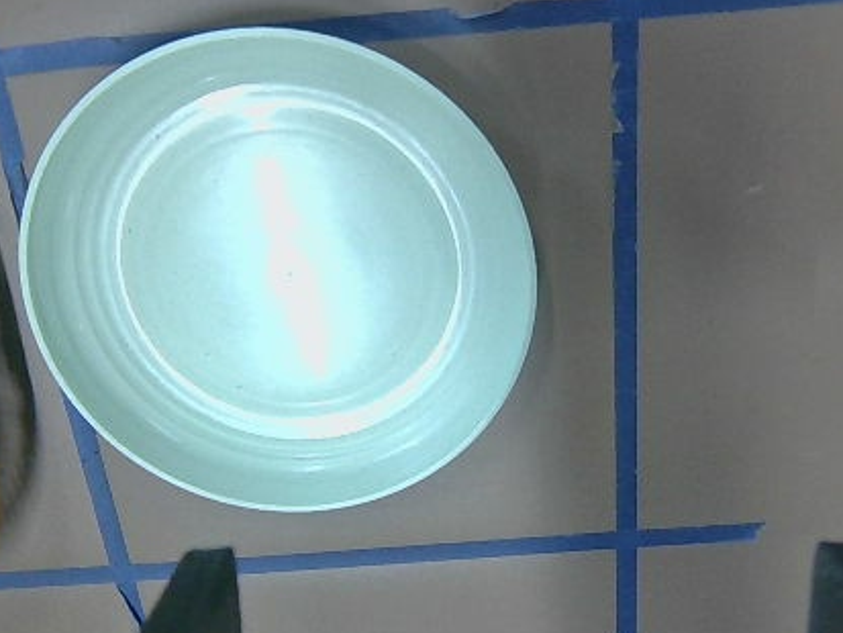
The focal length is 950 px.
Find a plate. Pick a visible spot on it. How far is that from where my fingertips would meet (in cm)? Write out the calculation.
Where the fingertips would meet: pixel (523, 565), depth ≈ 15.9 cm
Plate: pixel (278, 250), depth ≈ 37.6 cm
Ahead = object depth − fingertip depth = 37.6 − 15.9 = 21.7 cm
Right of the fingertips ≈ -8.1 cm
Down from the fingertips ≈ -7.2 cm
Distance = √(ahead² + right² + down²) = √(21.7² + (-8.1)² + (-7.2)²) = 24.3 cm
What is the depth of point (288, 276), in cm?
38.1
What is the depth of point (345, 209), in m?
0.370
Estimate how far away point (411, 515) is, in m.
0.436
